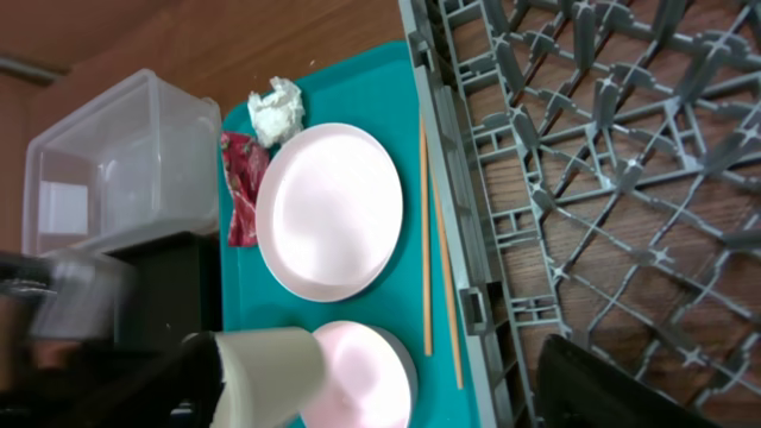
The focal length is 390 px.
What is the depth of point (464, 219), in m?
0.27
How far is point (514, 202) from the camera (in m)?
0.33
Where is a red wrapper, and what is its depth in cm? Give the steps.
Pixel: (243, 189)
Opposite edges: (244, 134), (252, 246)
Apparent span = sqrt((252 - 244)**2 + (246 - 134)**2) = 112 px
Real span ~ 13.0 cm
Distance = focal length * real span / apparent span = 390 * 13.0 / 112 = 45.3 cm
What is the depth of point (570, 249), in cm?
30.1
